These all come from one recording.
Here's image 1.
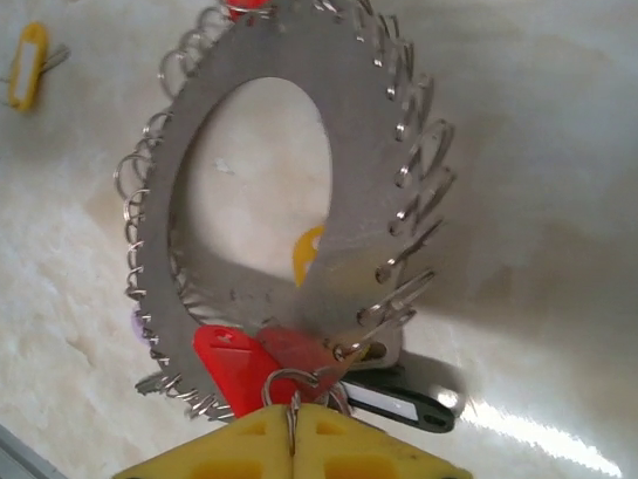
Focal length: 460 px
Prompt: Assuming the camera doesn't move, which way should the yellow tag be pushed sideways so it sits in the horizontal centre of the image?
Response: right

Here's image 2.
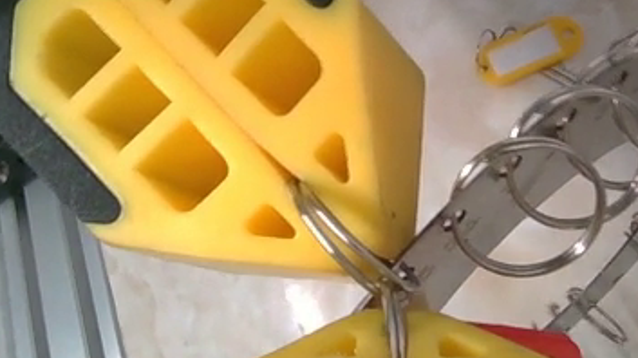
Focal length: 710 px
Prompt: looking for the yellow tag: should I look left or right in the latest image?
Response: right

